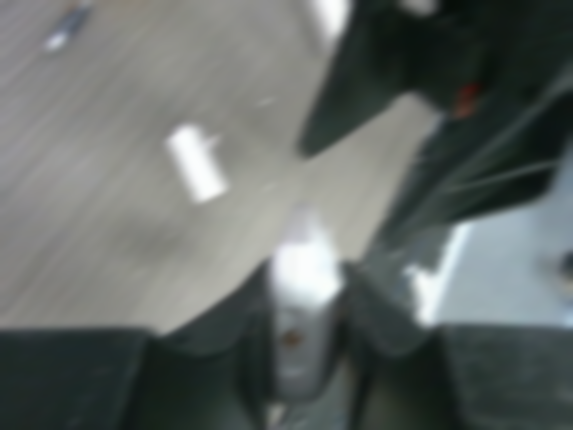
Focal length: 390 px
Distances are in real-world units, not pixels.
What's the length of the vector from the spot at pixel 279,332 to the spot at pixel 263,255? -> I'd say 9.6 inches.
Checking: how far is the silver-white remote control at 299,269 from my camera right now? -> Approximately 4.0 inches.
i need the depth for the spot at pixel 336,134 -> About 8.5 inches from the camera.
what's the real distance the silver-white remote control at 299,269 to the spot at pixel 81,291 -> Best guess: 8.9 inches.
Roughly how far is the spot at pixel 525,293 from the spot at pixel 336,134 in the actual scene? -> About 19.8 inches apart.
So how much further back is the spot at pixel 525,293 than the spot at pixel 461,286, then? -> Just about 2.9 inches.
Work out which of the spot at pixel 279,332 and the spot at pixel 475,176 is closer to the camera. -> The spot at pixel 279,332 is in front.
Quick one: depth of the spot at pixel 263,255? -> 13.6 inches or so.
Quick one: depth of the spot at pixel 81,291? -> 10.8 inches, roughly.
